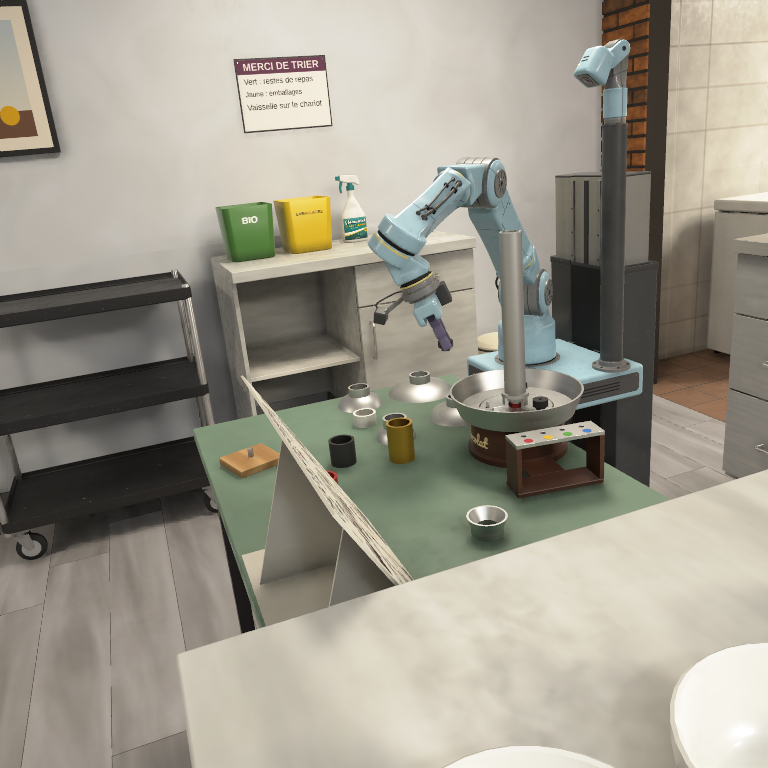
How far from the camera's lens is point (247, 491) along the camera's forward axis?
3.873 feet

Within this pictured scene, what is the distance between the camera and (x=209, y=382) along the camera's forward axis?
298.9 cm

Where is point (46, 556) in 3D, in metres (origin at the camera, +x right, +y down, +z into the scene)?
(-1.195, 0.611, 2.447)

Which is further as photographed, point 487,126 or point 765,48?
point 765,48

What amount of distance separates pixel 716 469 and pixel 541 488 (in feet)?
6.039

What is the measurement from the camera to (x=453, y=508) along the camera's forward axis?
3.483ft

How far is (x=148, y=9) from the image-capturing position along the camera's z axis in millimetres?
2536

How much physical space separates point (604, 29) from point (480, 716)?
136.46 inches

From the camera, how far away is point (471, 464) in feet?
3.939

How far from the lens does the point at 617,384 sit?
5.429 feet

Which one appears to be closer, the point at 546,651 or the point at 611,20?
the point at 546,651

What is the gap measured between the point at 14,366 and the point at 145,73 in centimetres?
122.9

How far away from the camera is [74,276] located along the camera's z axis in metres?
2.685

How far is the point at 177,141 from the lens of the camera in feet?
8.823

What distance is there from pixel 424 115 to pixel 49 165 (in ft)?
5.025

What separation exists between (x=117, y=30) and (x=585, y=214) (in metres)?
1.882

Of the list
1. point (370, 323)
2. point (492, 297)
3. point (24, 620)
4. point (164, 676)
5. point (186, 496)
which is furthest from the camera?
point (492, 297)

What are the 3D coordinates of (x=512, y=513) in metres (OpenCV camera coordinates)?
(0.192, 0.193, 1.031)

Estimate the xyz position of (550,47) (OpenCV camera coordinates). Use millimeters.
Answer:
(758, -1532, 3145)

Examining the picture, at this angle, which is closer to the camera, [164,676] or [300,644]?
[300,644]

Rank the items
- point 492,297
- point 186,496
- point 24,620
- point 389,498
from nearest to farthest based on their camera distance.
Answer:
point 389,498 → point 24,620 → point 186,496 → point 492,297

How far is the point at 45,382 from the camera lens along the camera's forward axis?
2.672 m

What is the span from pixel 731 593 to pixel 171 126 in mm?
2670
